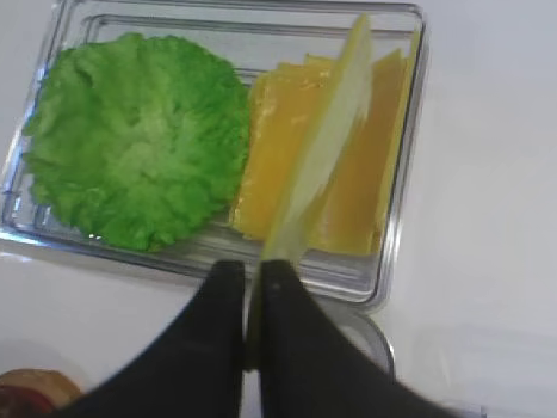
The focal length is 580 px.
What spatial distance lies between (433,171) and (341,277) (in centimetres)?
7.7

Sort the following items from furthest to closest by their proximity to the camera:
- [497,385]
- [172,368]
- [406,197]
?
[406,197] > [497,385] > [172,368]

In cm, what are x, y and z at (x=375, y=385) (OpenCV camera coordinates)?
(1.2, 2.1, 7.3)

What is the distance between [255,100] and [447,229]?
0.118 metres

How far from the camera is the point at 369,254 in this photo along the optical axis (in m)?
0.246

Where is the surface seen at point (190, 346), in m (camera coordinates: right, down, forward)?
(-0.012, 0.019, 0.083)

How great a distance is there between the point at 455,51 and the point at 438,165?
0.207 ft

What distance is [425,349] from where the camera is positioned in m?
0.289

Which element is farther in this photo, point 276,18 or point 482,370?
point 276,18

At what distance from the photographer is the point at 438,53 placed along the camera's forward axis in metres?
0.316

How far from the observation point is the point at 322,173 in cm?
14.0

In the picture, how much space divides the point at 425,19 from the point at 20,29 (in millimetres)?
275

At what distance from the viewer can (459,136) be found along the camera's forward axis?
305 millimetres

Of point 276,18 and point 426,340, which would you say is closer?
point 426,340

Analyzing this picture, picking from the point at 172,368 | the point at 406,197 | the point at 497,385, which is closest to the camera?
the point at 172,368

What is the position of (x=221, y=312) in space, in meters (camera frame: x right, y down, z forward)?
(-0.009, 0.017, 0.094)

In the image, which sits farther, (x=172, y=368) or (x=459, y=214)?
(x=459, y=214)

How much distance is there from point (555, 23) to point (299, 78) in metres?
0.133

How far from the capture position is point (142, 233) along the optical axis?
0.961ft

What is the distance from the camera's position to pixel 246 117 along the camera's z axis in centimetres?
29.6

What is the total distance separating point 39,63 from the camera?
15.26 inches

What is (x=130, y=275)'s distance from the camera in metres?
0.337

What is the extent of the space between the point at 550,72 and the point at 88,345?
0.290m
